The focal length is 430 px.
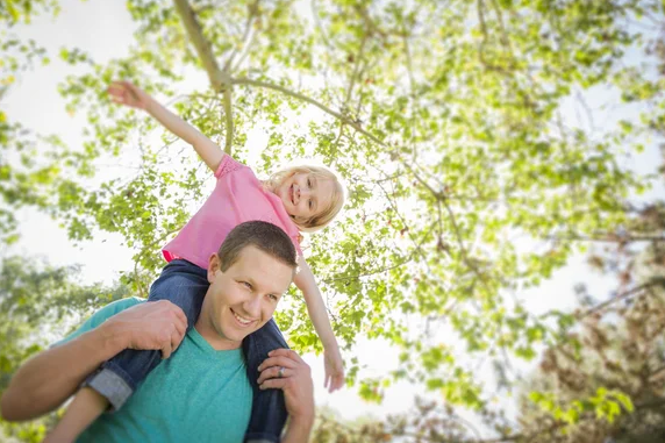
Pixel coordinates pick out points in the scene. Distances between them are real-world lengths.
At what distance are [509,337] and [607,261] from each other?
2.94 metres

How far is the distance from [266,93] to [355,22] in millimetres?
3046

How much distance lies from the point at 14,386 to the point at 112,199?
1275 mm

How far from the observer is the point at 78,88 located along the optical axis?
14.4 ft

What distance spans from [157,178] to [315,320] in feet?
3.41

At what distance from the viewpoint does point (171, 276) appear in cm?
161

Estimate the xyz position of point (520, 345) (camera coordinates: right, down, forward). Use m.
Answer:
(2.14, 1.42, 4.92)

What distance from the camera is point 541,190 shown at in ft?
20.7

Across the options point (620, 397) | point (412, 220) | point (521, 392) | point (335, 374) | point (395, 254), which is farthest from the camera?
point (521, 392)

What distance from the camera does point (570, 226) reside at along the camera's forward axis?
6321mm

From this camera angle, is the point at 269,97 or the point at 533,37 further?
the point at 533,37

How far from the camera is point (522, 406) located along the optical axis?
5569 millimetres

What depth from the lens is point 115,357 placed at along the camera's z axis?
117 cm

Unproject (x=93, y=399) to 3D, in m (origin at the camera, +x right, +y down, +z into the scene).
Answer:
(-0.62, 0.46, 1.12)

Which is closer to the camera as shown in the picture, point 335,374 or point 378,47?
point 335,374

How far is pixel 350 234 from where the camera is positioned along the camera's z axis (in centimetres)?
222

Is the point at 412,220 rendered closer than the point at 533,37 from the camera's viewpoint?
Yes

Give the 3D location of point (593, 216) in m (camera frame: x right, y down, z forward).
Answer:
(3.91, -0.07, 6.46)

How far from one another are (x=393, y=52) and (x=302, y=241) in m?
3.54

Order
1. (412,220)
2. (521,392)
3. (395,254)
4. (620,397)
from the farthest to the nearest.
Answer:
1. (521,392)
2. (620,397)
3. (412,220)
4. (395,254)

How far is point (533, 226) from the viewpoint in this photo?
6278mm

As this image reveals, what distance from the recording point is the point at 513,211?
627 cm

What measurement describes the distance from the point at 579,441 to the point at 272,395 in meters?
5.07
